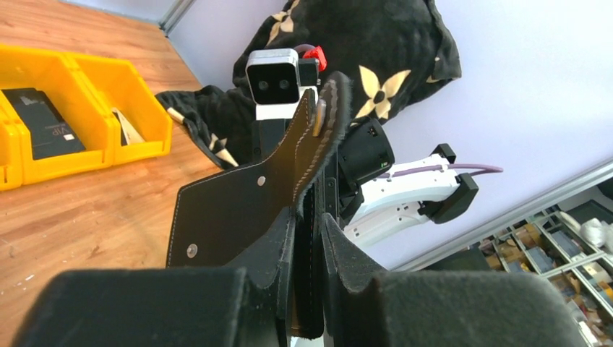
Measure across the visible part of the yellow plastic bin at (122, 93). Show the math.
True size ≈ 18.6 cm
Edge pixels: (106, 57), (149, 157)
Size in the image = √((149 - 106)² + (157 - 57)²) = 109 px
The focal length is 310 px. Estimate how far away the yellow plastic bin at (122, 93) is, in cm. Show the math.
Distance from the camera = focal length · true size / size in the image = 310 · 18.6 / 109 = 52.9 cm
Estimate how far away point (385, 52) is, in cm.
64.6
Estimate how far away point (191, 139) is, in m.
0.715
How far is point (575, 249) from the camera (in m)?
4.224
